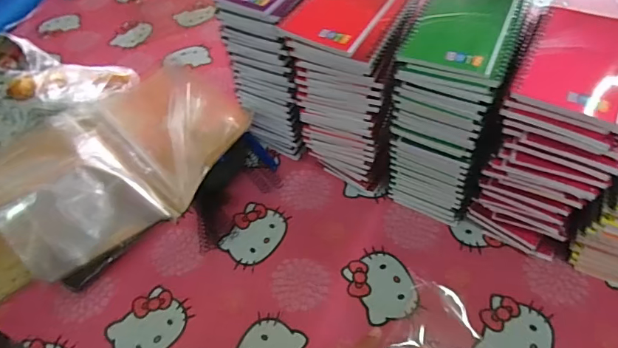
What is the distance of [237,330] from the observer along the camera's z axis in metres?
0.48

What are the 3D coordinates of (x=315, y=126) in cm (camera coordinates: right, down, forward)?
(0.9, -5.8, 51.6)

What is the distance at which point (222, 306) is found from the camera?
1.642 feet

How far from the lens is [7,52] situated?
0.67 metres

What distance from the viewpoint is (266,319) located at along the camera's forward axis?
0.48m

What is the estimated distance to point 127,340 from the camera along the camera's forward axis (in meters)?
0.50

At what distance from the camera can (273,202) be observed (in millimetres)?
573

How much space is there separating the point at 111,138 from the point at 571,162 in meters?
0.57

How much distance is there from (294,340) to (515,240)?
0.896ft

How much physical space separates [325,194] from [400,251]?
128 mm

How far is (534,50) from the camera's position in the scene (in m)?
0.35

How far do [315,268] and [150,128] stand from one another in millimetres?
332

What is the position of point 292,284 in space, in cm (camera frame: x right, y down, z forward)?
(-1.7, 12.8, 50.4)

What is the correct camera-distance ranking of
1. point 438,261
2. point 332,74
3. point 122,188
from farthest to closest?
point 122,188
point 438,261
point 332,74

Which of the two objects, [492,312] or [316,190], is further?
[316,190]

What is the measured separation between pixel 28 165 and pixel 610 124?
0.67 meters

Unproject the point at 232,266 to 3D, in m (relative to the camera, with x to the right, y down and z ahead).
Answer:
(-0.090, 0.111, 0.527)

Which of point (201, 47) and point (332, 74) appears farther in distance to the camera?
point (201, 47)

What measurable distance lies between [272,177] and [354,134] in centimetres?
15.6

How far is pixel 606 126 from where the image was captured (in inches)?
12.18

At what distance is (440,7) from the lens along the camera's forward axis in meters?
0.41

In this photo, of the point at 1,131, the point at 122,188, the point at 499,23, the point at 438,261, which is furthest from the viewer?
the point at 1,131

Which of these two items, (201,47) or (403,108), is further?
(201,47)
